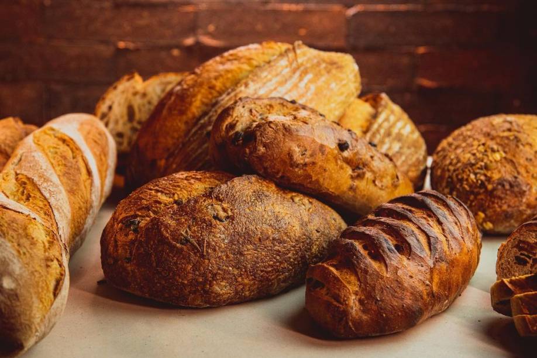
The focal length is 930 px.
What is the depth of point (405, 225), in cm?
82.8
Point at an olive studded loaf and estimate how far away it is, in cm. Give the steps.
Pixel: (214, 238)
Edges: (102, 247), (344, 226)
Size in pixels = √((344 - 102)² + (247 - 226)²) = 243 px
Real size ≈ 22.5 cm
Distance from the camera = focal length · real size / size in pixels = 930 · 22.5 / 243 = 86.1 cm
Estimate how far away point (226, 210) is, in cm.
85.4
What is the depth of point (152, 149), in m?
1.129
